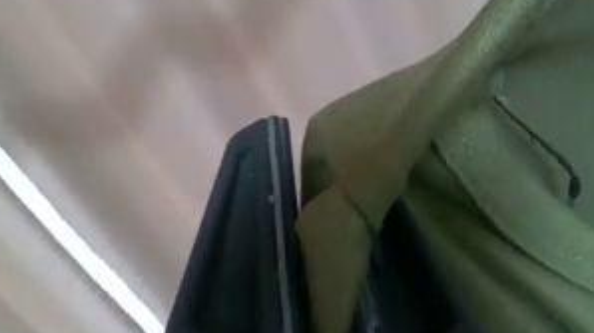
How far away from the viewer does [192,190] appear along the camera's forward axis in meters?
0.715

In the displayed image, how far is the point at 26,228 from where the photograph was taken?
24.51 inches

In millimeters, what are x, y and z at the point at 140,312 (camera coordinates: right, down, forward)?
(-180, 166, 726)

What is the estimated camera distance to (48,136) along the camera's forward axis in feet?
1.987

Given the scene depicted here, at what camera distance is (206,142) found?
68.6cm

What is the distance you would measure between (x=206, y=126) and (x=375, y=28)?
0.697ft

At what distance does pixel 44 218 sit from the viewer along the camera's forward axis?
24.58 inches

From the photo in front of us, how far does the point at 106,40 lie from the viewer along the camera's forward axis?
1.923ft

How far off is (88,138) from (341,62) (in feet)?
0.919

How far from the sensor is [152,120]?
0.648 metres

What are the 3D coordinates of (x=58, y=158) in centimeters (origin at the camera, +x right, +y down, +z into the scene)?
(-23.4, -0.8, 61.6)

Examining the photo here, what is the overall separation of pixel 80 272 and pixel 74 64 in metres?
0.223

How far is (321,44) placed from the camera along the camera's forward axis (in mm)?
688

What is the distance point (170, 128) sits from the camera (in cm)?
66.3

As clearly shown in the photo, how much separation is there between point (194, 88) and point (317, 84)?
5.67 inches

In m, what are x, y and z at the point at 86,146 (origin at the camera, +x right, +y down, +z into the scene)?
(-0.212, -0.021, 0.636)
